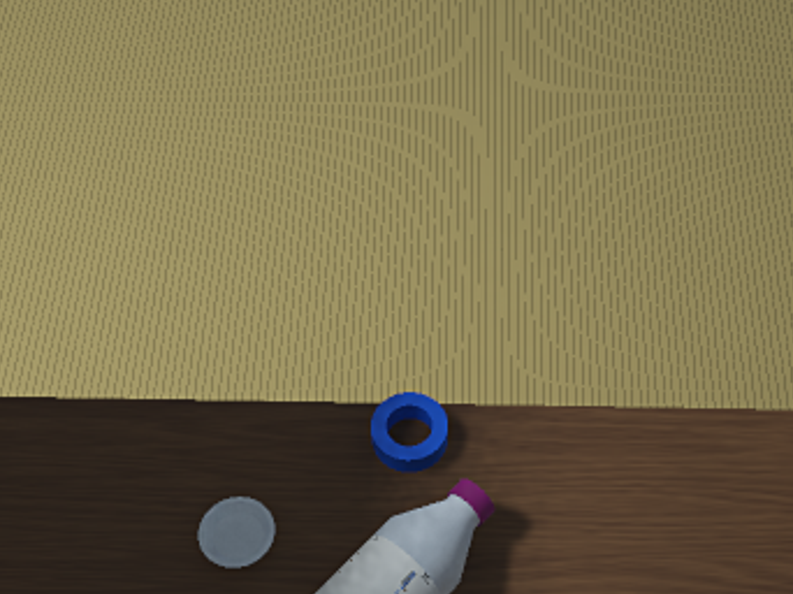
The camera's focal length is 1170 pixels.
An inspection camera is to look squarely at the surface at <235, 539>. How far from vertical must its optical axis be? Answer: 0°
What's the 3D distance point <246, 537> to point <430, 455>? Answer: 0.13 m
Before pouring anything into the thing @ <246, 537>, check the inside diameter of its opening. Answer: 0.04 m
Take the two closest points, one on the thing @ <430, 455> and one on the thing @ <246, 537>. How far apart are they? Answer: 0.08 m
